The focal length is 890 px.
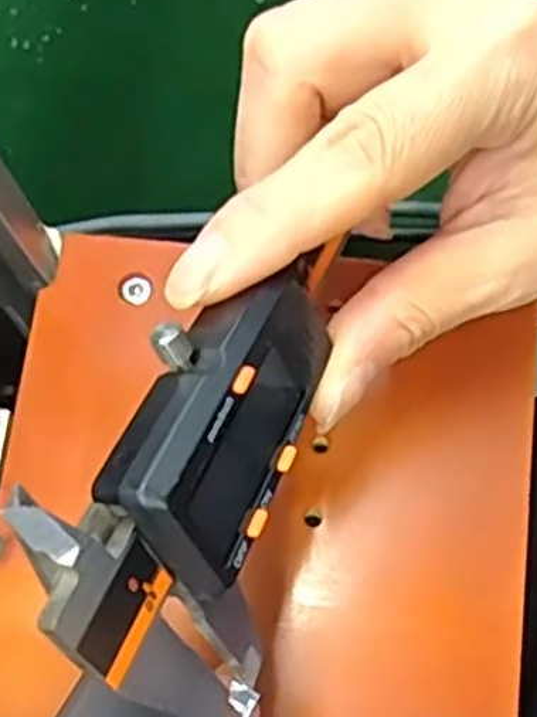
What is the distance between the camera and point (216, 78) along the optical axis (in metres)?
0.425

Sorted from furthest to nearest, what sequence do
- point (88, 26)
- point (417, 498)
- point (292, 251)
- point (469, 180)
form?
point (88, 26), point (417, 498), point (469, 180), point (292, 251)

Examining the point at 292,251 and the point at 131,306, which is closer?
the point at 292,251

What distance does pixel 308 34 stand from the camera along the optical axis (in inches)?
7.02

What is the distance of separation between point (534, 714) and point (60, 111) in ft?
1.260

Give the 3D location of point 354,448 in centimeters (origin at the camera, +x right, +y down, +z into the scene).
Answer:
(2.3, 2.5, 23.5)

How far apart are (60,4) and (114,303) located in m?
0.237

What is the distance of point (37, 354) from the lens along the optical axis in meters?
0.251

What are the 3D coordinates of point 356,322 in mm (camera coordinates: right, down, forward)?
(18, -7, 182)

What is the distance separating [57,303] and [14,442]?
0.135 feet

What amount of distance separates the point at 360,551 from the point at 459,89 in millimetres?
117

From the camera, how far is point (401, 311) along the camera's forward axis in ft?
0.602

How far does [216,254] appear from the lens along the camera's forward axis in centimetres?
16.2

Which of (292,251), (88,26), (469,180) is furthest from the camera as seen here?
(88,26)

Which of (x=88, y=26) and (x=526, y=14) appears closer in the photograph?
(x=526, y=14)

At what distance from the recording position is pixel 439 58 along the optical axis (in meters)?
0.177

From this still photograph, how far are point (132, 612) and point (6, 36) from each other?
1.184 ft

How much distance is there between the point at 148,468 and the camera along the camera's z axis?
5.40 inches

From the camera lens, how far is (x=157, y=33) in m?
0.431

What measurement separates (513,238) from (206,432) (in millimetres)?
86

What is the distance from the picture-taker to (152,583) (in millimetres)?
143

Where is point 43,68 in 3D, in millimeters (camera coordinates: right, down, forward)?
(-100, -128, 425)

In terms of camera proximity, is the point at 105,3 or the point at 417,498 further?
the point at 105,3
